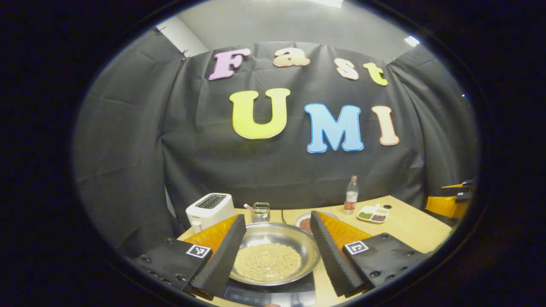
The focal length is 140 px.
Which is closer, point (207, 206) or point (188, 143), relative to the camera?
point (207, 206)

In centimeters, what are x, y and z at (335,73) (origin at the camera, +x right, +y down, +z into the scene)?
(42.2, -64.7, 69.9)

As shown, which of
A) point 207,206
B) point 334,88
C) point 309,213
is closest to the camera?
point 207,206

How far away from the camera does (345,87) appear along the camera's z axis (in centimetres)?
70.4

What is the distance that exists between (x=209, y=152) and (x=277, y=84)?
0.602m

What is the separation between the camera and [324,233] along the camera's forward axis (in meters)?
0.088

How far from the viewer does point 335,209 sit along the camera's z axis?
2.168ft

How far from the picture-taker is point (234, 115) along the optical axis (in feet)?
2.329

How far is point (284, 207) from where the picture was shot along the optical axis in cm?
77.2

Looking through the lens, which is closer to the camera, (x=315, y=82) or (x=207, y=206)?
(x=207, y=206)

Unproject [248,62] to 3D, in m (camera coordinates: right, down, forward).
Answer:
(-0.172, -0.734, 0.712)

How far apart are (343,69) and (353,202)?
1.001 m

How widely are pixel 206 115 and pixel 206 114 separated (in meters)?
0.011

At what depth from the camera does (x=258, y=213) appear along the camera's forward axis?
589 mm

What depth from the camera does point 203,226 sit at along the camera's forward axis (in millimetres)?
395

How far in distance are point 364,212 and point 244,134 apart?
80.1 cm

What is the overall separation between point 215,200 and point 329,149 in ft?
2.186

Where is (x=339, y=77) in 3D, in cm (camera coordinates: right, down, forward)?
(44.8, -60.9, 70.0)

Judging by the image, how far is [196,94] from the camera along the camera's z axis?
2.335 ft

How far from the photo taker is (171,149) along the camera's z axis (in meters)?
0.708

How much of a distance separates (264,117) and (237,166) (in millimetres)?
340

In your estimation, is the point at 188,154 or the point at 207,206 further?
the point at 188,154

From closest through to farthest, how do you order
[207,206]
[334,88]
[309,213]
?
1. [207,206]
2. [309,213]
3. [334,88]
